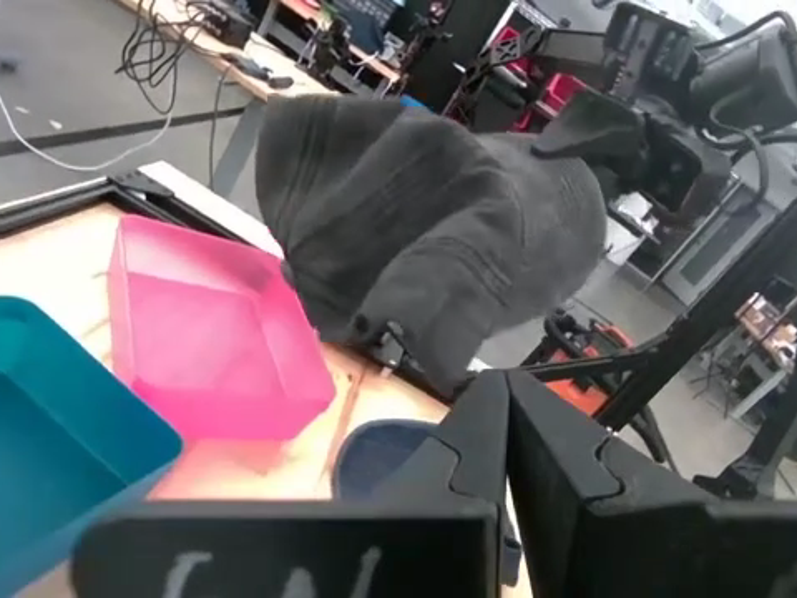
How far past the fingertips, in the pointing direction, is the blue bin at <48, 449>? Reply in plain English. 24 cm in the pointing direction.
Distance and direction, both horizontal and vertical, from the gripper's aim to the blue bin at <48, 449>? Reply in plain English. About 32 cm to the left and 18 cm down.
